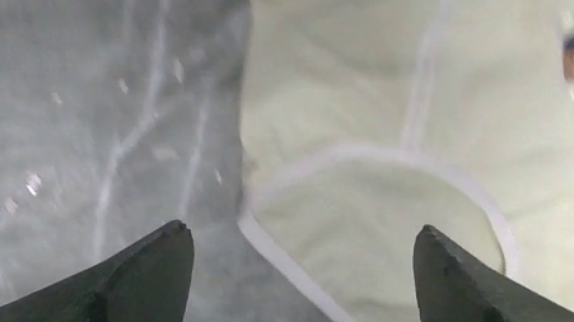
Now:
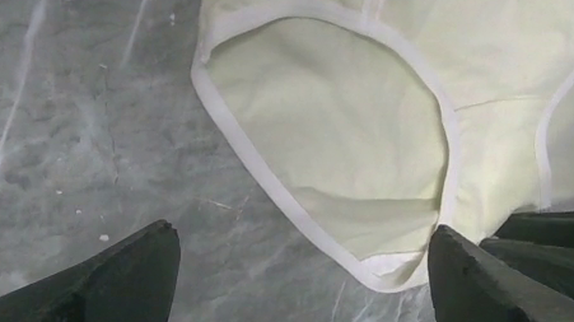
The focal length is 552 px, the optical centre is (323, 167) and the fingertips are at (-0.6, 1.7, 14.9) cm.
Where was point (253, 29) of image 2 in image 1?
[291, 176]
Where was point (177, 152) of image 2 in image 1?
[236, 283]
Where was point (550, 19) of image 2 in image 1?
out of view
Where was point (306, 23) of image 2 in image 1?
[342, 166]
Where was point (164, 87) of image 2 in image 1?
[218, 232]
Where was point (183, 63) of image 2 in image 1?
[231, 211]
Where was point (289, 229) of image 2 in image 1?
out of view
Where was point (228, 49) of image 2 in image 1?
[269, 193]
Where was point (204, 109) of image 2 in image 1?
[251, 245]
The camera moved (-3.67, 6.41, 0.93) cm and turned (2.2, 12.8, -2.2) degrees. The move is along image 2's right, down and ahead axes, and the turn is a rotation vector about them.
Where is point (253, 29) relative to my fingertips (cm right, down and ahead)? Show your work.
Same point in image 1: (291, 176)
Lens distortion: small
Without the rotation = (291, 176) rotated by (-2.2, -12.8, 2.2) degrees = (163, 194)
Disparity in y = 194 − 29 = 165 px
Pixels from centre = 194 − 167 = 27 px
Depth = (focal length × move down − pixels from centre × move ahead) ÷ disparity = (552 × 6.41 − 27 × 0.93) ÷ 165 = (3538.32 − 25.11) ÷ 165 = 3513.21 ÷ 165 = 21.3 cm
Right of the camera = (x − centre x) × depth ÷ focal length = (253 − 323) × 21.3 ÷ 552 = -2.7 cm
Down from the camera = (y − centre y) × depth ÷ focal length = (29 − 167) × 21.3 ÷ 552 = -5.3 cm
Offset = (right, down, depth) − fingertips = (-2.7, -5.3, 21.3) − (-0.6, 1.7, 14.9) = (-2.1, -7.0, 6.4) cm
Is that point where the fingertips would close? no
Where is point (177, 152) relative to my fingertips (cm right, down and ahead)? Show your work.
Same point in image 1: (236, 283)
Lens distortion: small
Without the rotation = (236, 283) rotated by (-2.2, -12.8, 2.2) degrees = (96, 308)
Disparity in y = 308 − 152 = 156 px
Pixels from centre = 308 − 167 = 141 px
Depth = (focal length × move down − pixels from centre × move ahead) ÷ disparity = (552 × 6.41 − 141 × 0.93) ÷ 156 = (3538.32 − 131.13) ÷ 156 = 3407.19 ÷ 156 = 21.8 cm
Right of the camera = (x − centre x) × depth ÷ focal length = (177 − 323) × 21.8 ÷ 552 = -5.8 cm
Down from the camera = (y − centre y) × depth ÷ focal length = (152 − 167) × 21.8 ÷ 552 = -0.6 cm
Offset = (right, down, depth) − fingertips = (-5.8, -0.6, 21.8) − (-0.6, 1.7, 14.9) = (-5.2, -2.3, 6.9) cm
Is that point where the fingertips would close? no
